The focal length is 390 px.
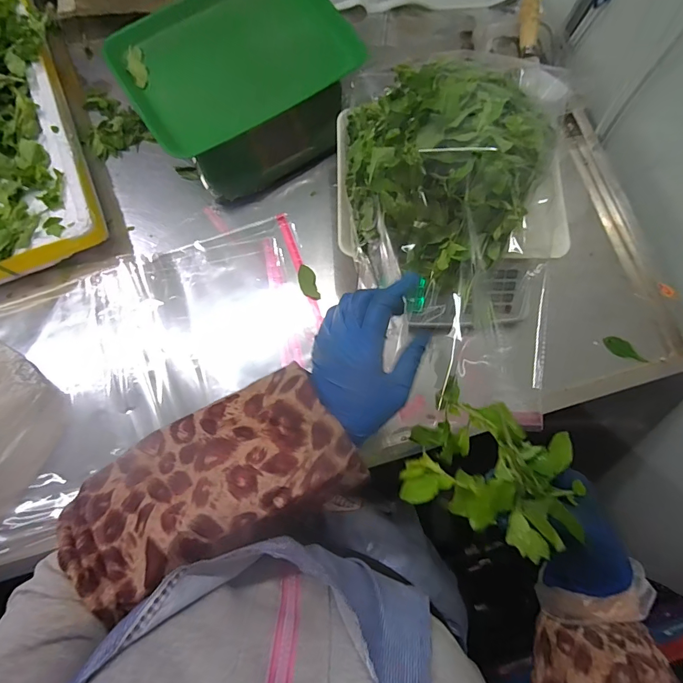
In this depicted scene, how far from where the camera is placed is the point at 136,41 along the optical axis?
1.657 ft

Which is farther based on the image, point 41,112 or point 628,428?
point 628,428

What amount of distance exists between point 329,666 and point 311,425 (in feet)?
0.444

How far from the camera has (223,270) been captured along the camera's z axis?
0.557 meters

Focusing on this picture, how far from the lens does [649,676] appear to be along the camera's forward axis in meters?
0.290

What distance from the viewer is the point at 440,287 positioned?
0.471m

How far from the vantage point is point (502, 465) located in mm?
306

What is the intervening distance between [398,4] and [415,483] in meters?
0.761

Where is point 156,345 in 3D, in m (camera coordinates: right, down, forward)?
(-0.245, 0.005, 0.518)

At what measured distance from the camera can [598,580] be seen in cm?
32.1

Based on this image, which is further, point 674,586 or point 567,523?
point 674,586

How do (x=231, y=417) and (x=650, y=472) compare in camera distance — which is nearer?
(x=231, y=417)

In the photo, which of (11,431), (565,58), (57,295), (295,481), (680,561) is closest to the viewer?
(295,481)

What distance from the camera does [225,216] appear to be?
0.587 m

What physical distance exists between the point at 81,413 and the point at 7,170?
34.3cm

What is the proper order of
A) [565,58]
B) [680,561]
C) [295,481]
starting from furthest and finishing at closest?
[680,561] → [565,58] → [295,481]

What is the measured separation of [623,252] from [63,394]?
0.817 metres

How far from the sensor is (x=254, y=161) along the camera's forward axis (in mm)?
532

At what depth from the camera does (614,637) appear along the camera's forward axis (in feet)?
1.007

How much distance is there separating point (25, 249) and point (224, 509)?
1.519 ft

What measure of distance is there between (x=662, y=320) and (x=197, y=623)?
2.167ft

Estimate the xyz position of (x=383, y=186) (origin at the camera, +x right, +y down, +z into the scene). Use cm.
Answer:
(4.4, -16.1, 40.7)

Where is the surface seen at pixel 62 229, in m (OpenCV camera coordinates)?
(-0.361, -0.146, 0.502)
